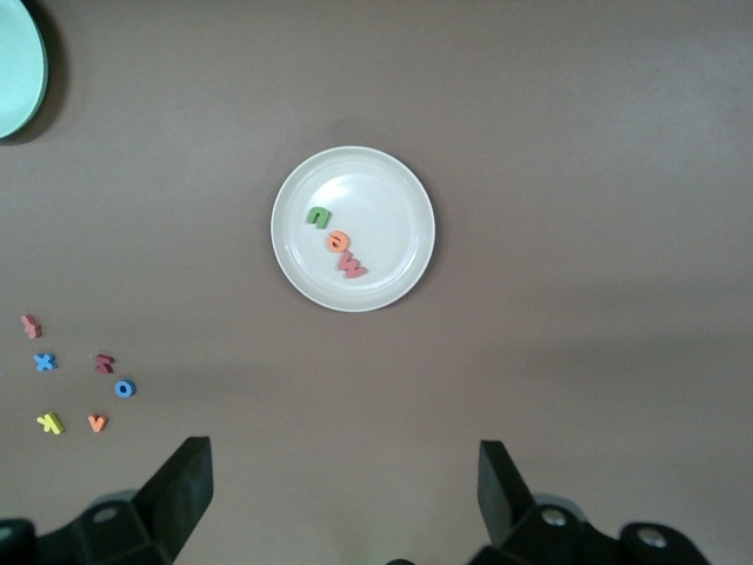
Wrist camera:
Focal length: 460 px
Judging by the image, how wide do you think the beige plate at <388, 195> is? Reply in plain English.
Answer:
Measured across, the beige plate at <388, 195> comes to 199 millimetres.
